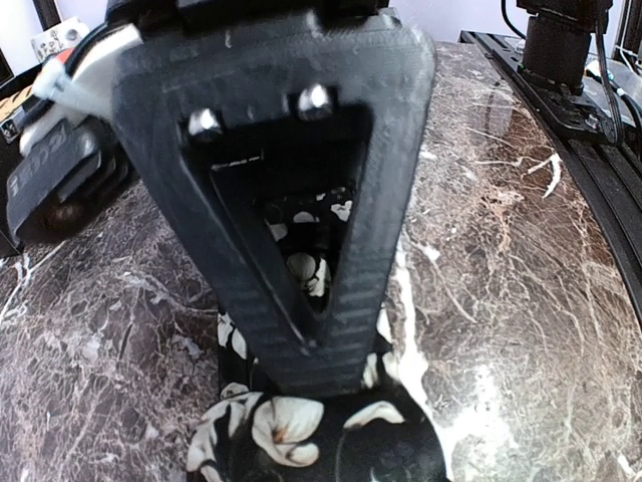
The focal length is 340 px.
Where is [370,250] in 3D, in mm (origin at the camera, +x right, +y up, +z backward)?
(11, -1, -63)

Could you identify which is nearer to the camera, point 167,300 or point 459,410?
point 459,410

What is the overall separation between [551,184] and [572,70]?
6.01 inches

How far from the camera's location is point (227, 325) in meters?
0.12

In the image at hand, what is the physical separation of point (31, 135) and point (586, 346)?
21.7 cm

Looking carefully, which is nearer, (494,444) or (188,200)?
(188,200)

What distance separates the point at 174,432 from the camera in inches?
4.03

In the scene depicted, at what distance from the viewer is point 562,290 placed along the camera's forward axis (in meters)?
0.12

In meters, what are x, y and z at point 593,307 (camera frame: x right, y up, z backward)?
(0.123, -0.028, -0.114)

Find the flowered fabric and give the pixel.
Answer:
[281, 427]

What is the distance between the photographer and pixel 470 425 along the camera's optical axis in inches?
3.72

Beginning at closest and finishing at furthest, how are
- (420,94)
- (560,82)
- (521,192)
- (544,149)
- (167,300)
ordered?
(420,94)
(167,300)
(521,192)
(544,149)
(560,82)

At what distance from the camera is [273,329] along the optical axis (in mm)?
67

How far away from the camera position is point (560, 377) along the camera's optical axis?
98 millimetres

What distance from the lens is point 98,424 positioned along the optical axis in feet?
0.34

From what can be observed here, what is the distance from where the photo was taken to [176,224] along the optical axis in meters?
0.06

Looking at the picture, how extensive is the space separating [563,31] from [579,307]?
24.1cm

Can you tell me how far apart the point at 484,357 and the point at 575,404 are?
42mm
